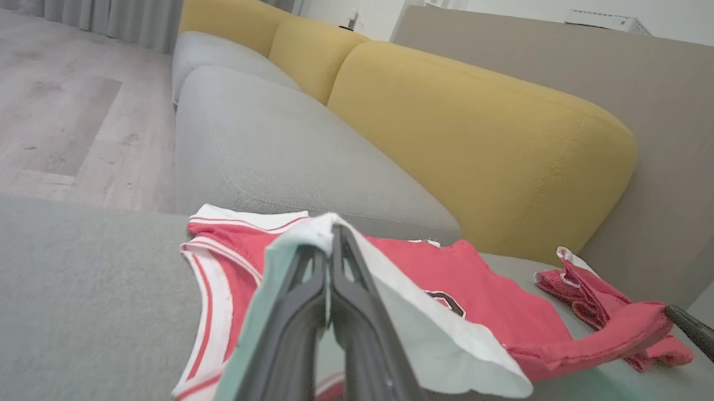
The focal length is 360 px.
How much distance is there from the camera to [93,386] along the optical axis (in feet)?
0.580

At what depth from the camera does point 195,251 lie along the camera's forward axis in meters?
0.314

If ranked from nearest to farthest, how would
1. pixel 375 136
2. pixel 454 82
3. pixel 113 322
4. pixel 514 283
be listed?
pixel 113 322
pixel 514 283
pixel 454 82
pixel 375 136

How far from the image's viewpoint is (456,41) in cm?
146.9

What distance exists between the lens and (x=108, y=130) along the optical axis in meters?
1.299

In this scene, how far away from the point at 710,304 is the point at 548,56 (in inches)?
30.94

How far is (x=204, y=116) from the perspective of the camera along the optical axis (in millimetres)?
847

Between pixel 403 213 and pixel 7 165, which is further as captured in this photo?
pixel 7 165

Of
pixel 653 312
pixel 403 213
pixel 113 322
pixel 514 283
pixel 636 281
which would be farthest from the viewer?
pixel 636 281

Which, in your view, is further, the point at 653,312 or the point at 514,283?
the point at 514,283

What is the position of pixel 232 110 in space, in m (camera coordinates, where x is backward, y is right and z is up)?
(-0.871, -0.306, 0.221)

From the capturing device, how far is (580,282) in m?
0.495

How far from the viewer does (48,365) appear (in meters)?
0.177

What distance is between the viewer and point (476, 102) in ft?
3.057

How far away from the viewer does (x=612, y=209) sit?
905 millimetres

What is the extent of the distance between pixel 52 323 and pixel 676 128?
1.119 meters

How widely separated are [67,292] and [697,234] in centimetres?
105.8

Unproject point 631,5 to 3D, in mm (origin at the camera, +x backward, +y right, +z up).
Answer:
(-1196, 876, 624)

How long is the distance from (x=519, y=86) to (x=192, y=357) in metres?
0.926

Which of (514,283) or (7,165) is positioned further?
(7,165)

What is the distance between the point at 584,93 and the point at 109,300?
3.800ft

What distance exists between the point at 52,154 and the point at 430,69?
3.872ft

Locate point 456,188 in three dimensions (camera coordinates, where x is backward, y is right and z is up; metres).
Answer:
(-0.924, 0.245, 0.030)
